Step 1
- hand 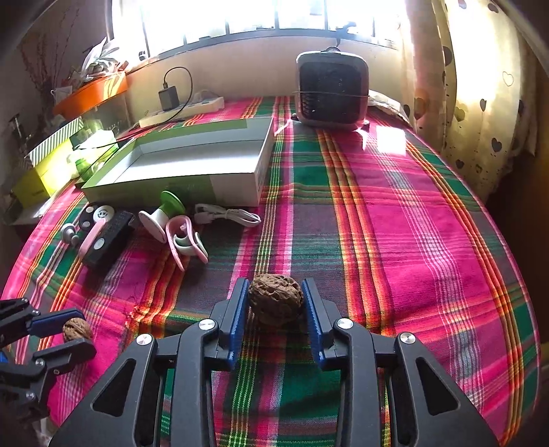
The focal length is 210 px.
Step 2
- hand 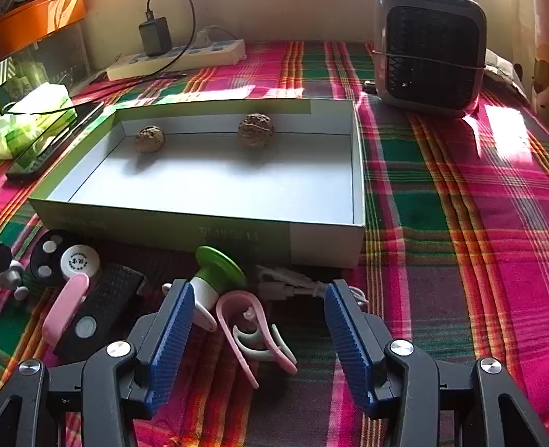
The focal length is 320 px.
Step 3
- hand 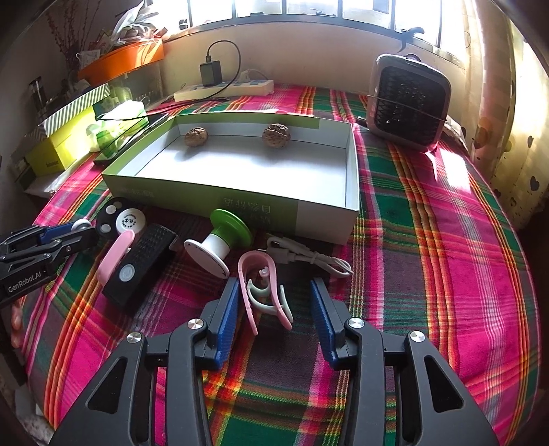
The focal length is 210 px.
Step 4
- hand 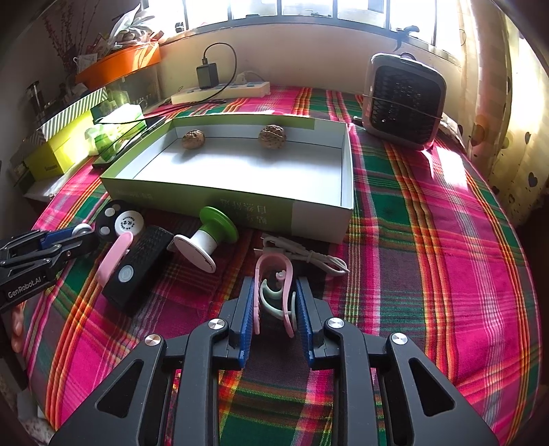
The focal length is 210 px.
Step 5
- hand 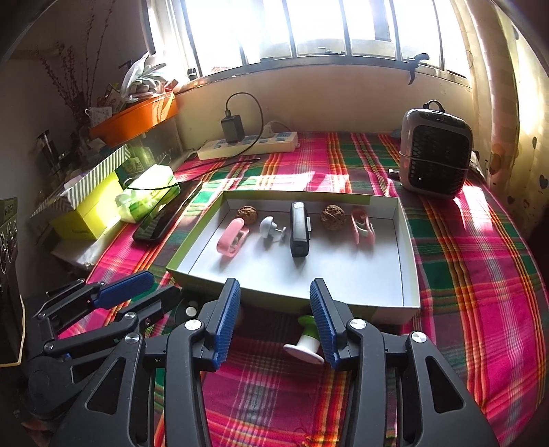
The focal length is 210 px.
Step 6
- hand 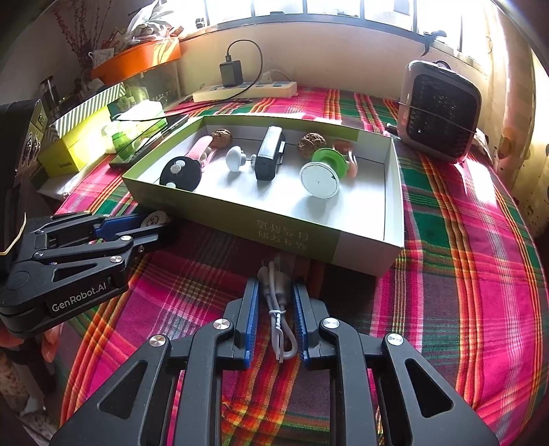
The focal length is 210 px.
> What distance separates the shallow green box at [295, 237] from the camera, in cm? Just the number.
12.7
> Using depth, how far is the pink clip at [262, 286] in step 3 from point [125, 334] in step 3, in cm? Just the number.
10.2
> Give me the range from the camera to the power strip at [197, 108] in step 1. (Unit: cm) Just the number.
44.0
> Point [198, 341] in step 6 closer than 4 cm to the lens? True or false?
False
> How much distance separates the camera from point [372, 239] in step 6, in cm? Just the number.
10.3
